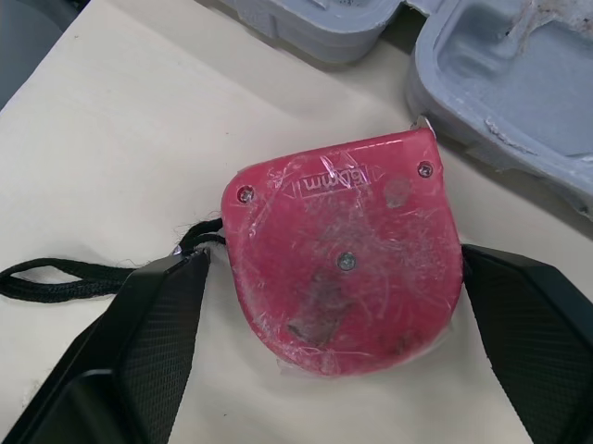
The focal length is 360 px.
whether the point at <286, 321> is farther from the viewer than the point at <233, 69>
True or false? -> false
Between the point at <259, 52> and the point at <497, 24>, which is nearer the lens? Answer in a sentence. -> The point at <497, 24> is closer.
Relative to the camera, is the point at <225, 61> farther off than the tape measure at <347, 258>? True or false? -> true
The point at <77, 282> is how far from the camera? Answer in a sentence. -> I'd estimate 10.5 centimeters.
